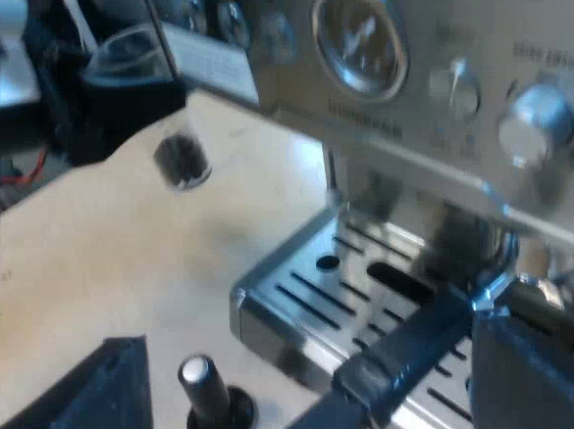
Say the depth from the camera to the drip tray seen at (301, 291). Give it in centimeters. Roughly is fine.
Somewhere near 44 centimeters.
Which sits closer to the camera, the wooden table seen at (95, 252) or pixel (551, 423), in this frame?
pixel (551, 423)
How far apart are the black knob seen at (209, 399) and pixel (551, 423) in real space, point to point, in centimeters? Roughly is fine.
Roughly 34 centimeters in a straight line.
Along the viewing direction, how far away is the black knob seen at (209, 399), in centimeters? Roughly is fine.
Approximately 40 centimeters.
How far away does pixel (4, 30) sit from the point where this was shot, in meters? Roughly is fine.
About 0.37 meters.
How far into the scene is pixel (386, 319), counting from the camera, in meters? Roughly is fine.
0.41 meters.
